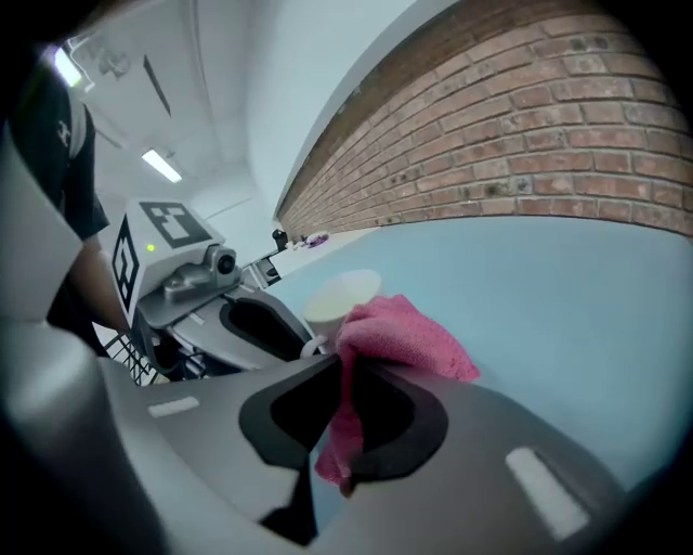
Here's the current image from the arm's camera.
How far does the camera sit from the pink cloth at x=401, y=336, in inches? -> Roughly 3.6 inches from the viewpoint.
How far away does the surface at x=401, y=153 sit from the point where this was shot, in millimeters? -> About 469 millimeters.
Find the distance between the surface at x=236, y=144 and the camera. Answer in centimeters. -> It's about 186.0 centimeters away.
